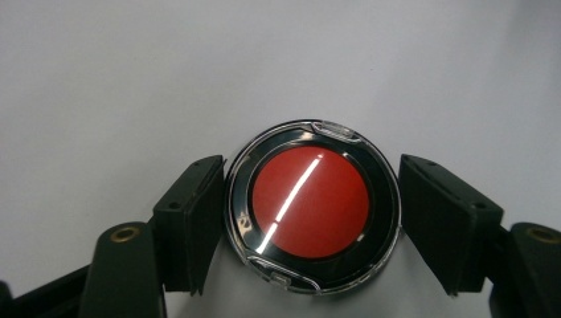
(1) Range to the point at (357, 215)? Answer in a sentence.
Solution: The depth is 8.3 cm.
(2) dist the point at (356, 239) to the round red-and-black disc at pixel (314, 202)? Tell me briefly.
Solution: Somewhere around 1.6 cm.
(3) Which one is closer up, the round red-and-black disc at pixel (314, 202) or the point at (41, 52)? Answer in a sentence.
Solution: That's the round red-and-black disc at pixel (314, 202).
(4) Tell me by how much the point at (533, 110) is farther from the camera than the point at (183, 208). Tell me briefly.
Solution: 6.3 cm more distance.
(5) Please verify whether the lens is less than 20 cm from the point at (158, 146). True or false?
Solution: True
(6) Work out how far the point at (356, 239) is from the camera's viewpoint. Answer in a sentence.
Solution: It's about 8.1 cm away.
